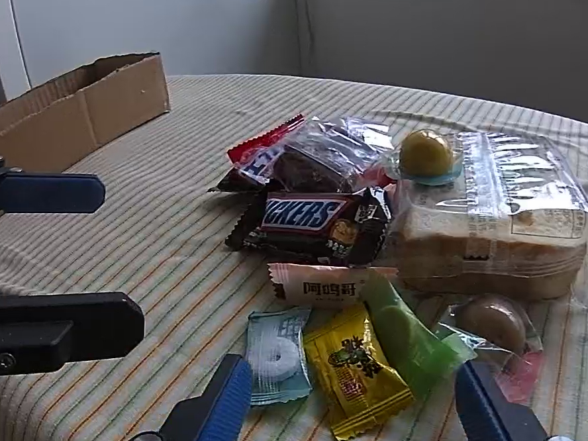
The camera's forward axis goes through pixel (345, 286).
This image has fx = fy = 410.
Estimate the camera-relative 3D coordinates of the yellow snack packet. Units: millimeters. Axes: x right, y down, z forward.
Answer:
(5, 40, 125)
